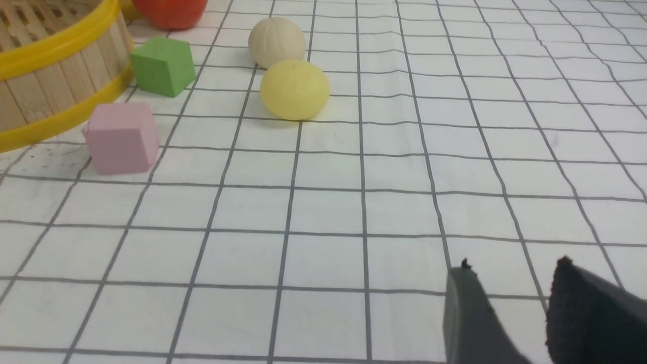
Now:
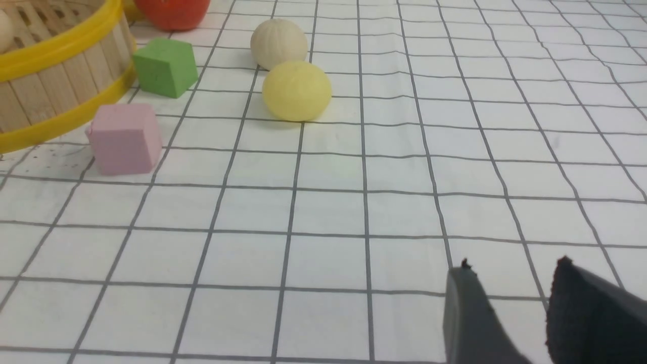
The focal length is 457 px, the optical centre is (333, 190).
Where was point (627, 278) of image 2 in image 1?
[626, 277]
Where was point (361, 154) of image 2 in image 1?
[359, 153]
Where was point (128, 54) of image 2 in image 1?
[125, 53]
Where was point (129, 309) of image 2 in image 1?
[125, 308]
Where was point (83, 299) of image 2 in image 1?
[79, 299]
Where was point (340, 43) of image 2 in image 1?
[338, 42]
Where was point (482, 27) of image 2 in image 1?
[481, 25]
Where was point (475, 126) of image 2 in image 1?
[474, 125]
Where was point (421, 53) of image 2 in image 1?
[419, 51]
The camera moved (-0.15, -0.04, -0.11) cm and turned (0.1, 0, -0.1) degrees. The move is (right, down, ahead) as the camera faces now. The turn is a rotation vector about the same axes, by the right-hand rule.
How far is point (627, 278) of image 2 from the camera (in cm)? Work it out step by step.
In image 1: (626, 277)
Lens distortion: small
Without the rotation = (626, 277) rotated by (-0.1, 0, 0.1) degrees = (626, 278)
Disparity in x = 626 - 627 = -1 px, too small to triangulate
Depth by eye ≈ 26.2 cm
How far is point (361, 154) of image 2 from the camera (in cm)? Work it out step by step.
In image 1: (359, 153)
Lens distortion: small
Without the rotation = (359, 153) rotated by (-0.1, 0, 0.1) degrees = (359, 154)
Disparity in x = 359 - 361 = -2 px, too small to triangulate
Depth by eye ≈ 33.9 cm
